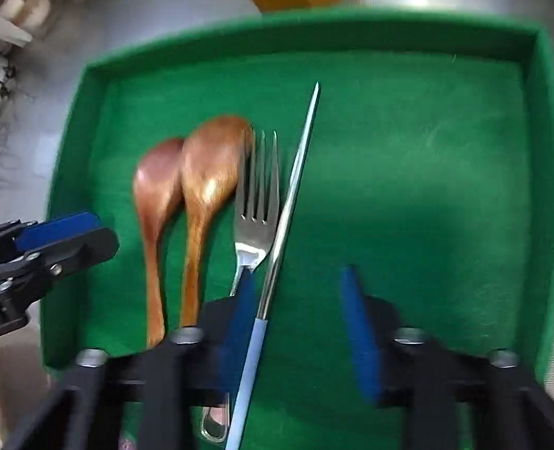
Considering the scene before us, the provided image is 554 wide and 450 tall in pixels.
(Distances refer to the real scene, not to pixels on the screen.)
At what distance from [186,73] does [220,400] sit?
207 mm

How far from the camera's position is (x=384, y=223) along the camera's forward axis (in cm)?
14.9

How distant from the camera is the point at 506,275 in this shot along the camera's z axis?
0.124 m

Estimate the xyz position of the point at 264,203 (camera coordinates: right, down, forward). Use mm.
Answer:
(-7, -11, 167)

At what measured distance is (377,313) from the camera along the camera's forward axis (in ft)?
0.298

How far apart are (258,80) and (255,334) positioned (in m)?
0.146

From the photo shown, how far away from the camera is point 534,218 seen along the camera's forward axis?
0.116 m

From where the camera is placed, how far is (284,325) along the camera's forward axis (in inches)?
6.44

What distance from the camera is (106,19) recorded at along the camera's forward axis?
28.4 cm

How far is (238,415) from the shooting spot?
0.534 ft

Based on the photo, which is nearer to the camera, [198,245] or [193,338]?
[193,338]

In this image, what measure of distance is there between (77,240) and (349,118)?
157 mm

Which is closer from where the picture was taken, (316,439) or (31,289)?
(31,289)

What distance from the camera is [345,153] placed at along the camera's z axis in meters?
0.159

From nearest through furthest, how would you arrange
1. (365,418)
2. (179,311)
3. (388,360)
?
(388,360), (365,418), (179,311)

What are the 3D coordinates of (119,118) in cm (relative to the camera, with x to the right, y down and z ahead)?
(-12.8, -8.3, 22.7)

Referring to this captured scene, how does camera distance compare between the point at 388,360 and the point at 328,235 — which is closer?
the point at 388,360

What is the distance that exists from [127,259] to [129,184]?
53 mm

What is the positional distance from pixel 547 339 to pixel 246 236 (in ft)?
0.504

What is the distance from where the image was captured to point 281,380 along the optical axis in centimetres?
16.1

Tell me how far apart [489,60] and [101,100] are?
28.8 centimetres

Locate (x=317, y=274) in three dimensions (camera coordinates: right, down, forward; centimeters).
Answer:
(2.0, 2.5, 15.9)

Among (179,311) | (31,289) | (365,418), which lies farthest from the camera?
(179,311)
